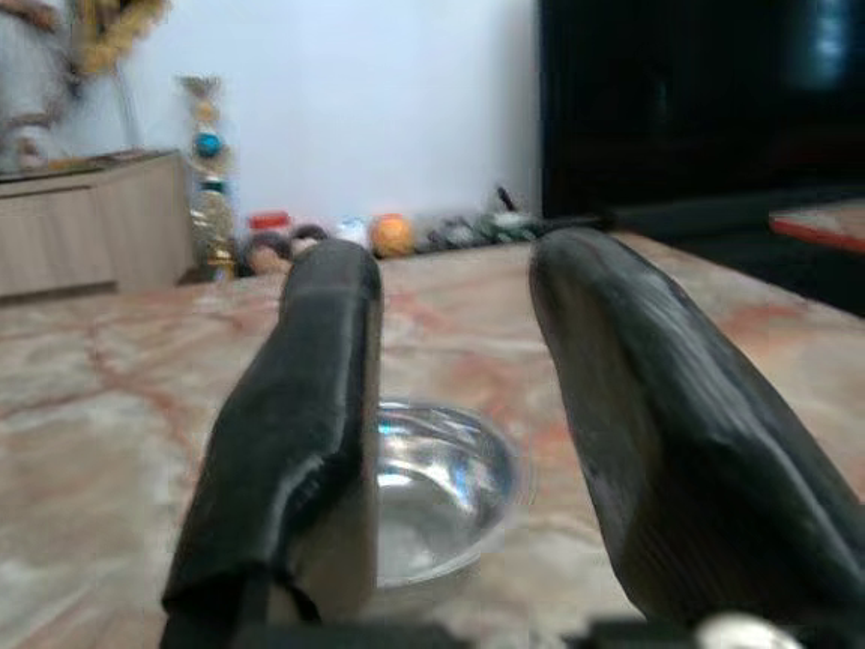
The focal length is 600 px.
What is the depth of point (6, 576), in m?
0.311
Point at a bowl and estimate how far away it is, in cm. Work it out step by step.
Location: (449, 469)
Edge pixels: (449, 407), (449, 574)
Size in the image = 574 − 407 = 167 px
True size ≈ 8.4 cm
Depth = focal length × true size / size in the image = 600 × 8.4 / 167 = 30.2 cm
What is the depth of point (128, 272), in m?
1.010
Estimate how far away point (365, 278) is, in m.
0.088
